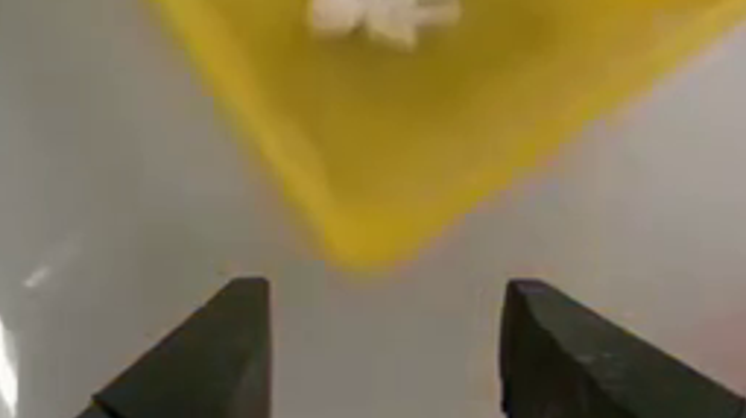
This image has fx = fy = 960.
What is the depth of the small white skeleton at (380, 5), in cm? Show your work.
Real size ≈ 3.6 cm
Edge pixels: (311, 5), (460, 5)
Size in the image = 460 - 311 = 149 px
Distance = focal length × real size / size in the image = 960 × 3.6 / 149 = 23.2 cm
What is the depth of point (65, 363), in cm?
21.5
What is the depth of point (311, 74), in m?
0.224
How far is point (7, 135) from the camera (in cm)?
21.8
